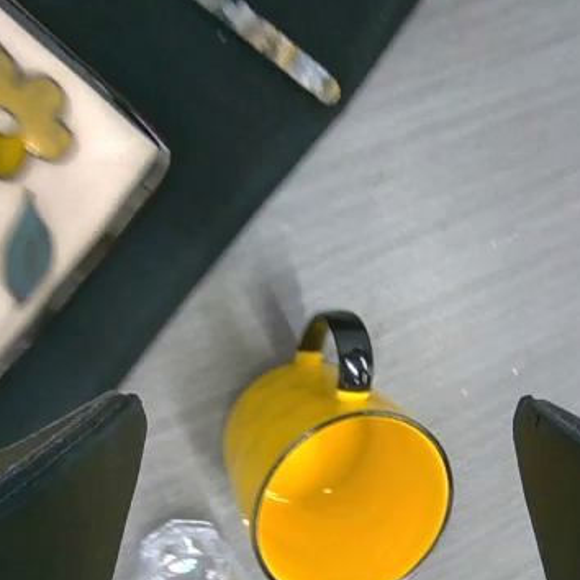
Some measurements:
The lateral shift required before the jaws line up with the yellow mug is 0.4 centimetres right.
The remaining forward travel before the fingers are even with the yellow mug is 7.2 centimetres.
